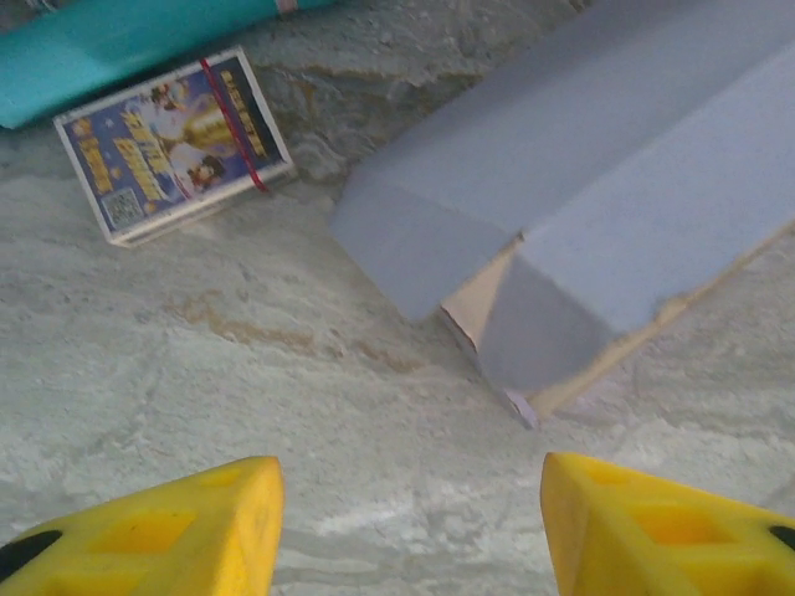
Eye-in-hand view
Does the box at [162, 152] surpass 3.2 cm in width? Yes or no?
yes
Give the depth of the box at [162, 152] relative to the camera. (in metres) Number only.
0.213
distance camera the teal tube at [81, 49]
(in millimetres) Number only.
200
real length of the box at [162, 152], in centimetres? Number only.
8.8
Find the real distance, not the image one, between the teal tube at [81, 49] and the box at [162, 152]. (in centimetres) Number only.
5.0
